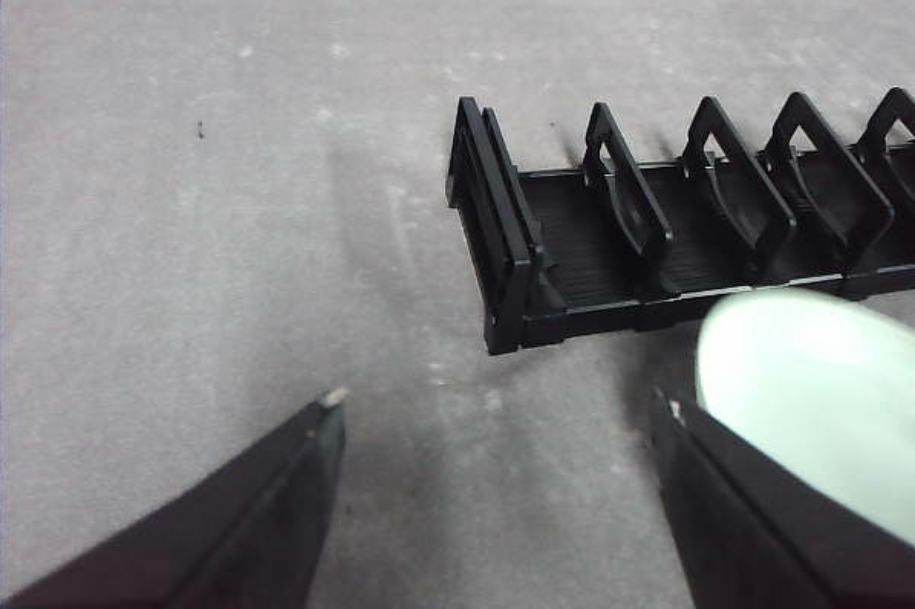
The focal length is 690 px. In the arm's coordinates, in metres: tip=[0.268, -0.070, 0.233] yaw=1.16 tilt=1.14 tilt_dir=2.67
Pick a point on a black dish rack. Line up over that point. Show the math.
Black dish rack: pixel (718, 219)
Going straight down, the gripper lands: below the picture
Gap right in the picture ≈ 0.157 m
Gap up in the picture ≈ 0.250 m
Picture right, in the arm's axes = (cos(yaw), sin(yaw)) = (cos(1.16), sin(1.16)) = (0.399, 0.917)
Picture up, in the arm's axes = (-sin(yaw), cos(yaw)) = (-0.917, 0.399)
Move = gap right × picture right + gap up × picture up = 0.157 × (0.399, 0.917) + 0.250 × (-0.917, 0.399) = (-0.167, 0.244) m
Goal = tip + move = (0.268, -0.070) + (-0.167, 0.244) = (0.101, 0.174) m
Distance to move = √((-0.167)² + 0.244²) = 0.296 m
Already lined up (within 0.02 m)? 0.296 ≥ 0.02, so no
